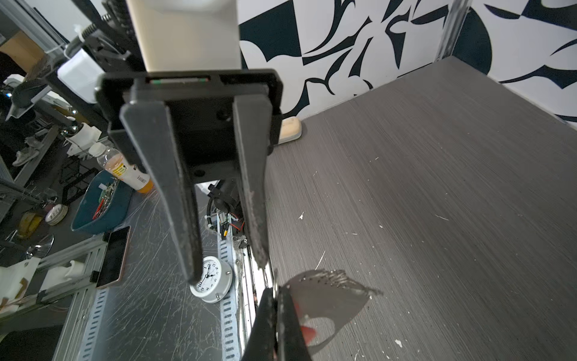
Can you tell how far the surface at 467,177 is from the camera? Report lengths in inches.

17 inches.

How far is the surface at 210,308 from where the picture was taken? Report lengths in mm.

451 millimeters.

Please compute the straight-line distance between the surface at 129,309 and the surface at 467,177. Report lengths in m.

0.85 meters.

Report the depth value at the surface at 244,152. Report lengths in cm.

10 centimeters.

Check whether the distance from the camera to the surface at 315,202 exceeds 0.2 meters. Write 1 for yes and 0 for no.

1

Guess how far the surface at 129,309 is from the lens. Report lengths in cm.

51 centimeters.

